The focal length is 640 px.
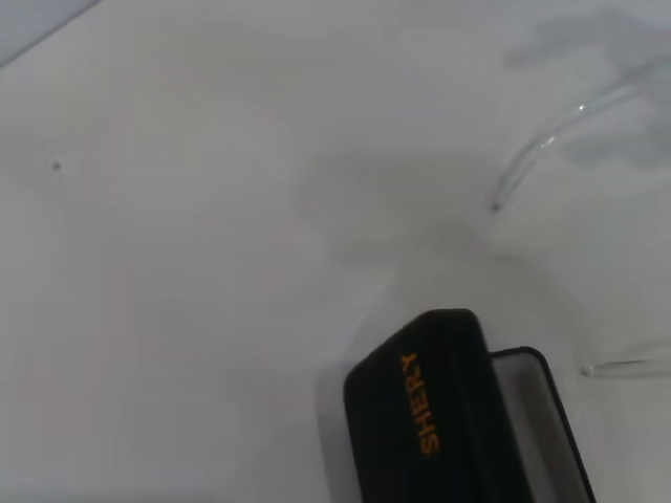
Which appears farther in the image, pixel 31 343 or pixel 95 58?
pixel 95 58

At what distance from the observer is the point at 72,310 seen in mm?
267

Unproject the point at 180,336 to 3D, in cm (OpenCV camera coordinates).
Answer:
(-6.1, 3.4, 26.3)

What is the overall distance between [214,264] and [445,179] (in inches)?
4.55

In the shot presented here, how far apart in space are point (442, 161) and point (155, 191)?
0.136m

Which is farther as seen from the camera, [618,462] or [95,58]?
[95,58]

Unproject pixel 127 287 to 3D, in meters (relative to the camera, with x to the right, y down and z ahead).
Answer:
(-0.085, 0.014, 0.272)

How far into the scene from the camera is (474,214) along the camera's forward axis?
297 mm

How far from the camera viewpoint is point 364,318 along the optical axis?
270 millimetres

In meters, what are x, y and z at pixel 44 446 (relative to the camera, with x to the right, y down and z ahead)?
(-0.106, 0.072, 0.242)

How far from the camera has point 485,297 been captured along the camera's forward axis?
0.278 metres

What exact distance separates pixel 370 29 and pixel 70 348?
0.221m

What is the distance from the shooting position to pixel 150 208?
11.43 inches

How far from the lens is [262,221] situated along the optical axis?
28.9cm

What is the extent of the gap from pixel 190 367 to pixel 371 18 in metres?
0.212

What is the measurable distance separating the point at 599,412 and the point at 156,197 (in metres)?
0.210

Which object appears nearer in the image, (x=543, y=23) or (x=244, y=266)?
(x=244, y=266)

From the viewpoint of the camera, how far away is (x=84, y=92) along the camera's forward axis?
31.9 cm

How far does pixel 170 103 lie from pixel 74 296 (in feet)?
0.354

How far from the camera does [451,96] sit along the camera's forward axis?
32.8 centimetres

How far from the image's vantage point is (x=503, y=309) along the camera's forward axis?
0.276m
